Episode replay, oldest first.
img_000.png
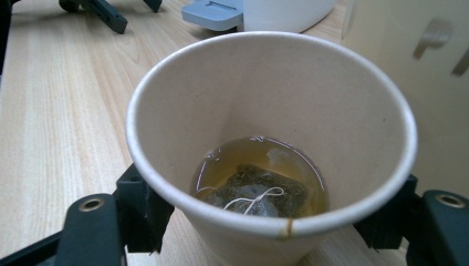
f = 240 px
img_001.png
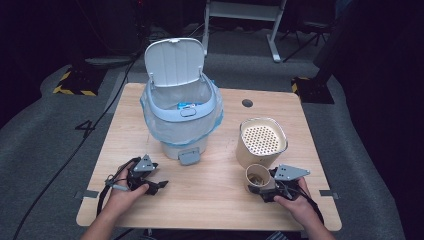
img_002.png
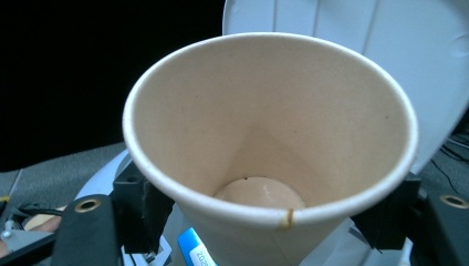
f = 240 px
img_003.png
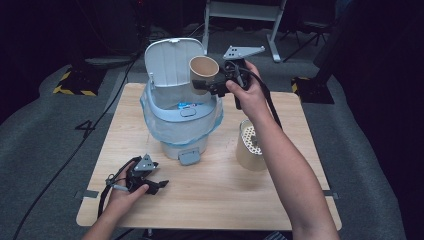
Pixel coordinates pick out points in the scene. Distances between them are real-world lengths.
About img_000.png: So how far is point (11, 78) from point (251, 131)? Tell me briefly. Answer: 26.6 cm
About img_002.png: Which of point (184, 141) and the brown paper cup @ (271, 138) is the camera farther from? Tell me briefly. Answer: the brown paper cup @ (271, 138)
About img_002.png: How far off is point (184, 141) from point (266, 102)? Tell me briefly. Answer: Close to 4.3 cm.
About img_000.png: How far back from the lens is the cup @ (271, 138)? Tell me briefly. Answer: Somewhere near 13.2 cm.
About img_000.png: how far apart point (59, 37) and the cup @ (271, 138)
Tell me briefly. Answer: It comes to 32.3 cm.
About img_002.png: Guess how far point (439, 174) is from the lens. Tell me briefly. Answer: It's 131.2 cm away.
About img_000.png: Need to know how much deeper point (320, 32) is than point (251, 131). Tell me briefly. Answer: Close to 15.4 cm.
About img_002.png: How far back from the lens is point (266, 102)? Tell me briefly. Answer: 11.4 cm.
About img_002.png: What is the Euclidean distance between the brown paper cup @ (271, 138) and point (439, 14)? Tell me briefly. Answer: Roughly 9.0 cm.
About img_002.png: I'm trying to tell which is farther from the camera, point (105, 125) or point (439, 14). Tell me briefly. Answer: Probably point (105, 125).
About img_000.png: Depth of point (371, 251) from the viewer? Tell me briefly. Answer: About 11.8 cm.
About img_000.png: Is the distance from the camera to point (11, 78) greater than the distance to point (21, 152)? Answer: Yes.
